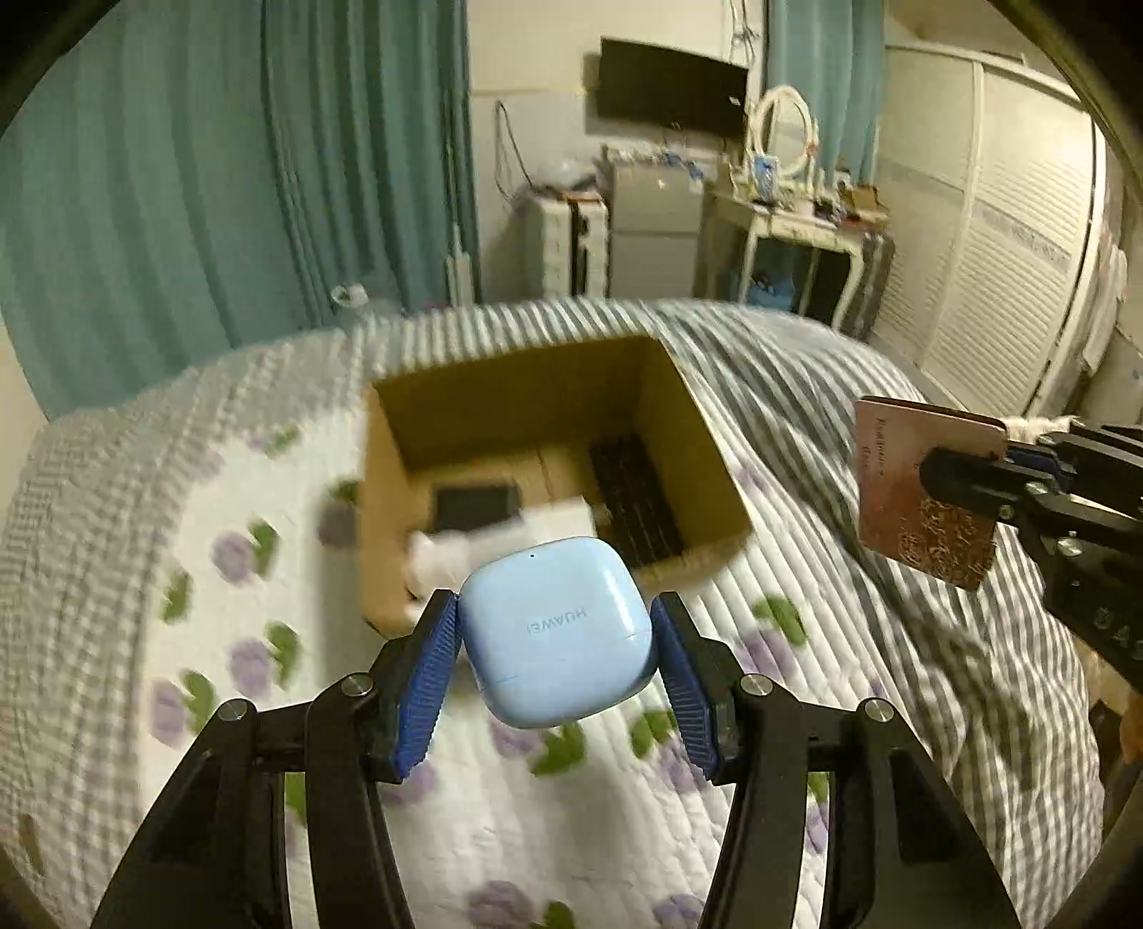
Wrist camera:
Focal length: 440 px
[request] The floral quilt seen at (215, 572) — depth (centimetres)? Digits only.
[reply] 27.3
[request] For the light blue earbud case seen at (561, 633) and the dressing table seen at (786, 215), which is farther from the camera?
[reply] dressing table
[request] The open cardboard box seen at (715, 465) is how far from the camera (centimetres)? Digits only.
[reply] 26.1
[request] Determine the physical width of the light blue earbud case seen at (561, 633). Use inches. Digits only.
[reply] 1.8
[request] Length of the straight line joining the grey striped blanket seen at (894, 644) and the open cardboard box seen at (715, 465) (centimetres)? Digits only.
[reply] 20.4
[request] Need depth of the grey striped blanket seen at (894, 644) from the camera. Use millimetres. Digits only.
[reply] 242
